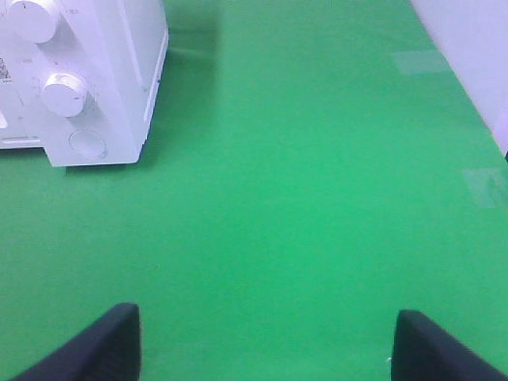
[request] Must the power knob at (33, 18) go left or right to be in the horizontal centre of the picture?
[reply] right
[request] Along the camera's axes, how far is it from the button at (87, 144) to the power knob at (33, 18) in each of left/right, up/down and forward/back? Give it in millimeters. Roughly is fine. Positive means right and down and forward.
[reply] -1, -83, -108
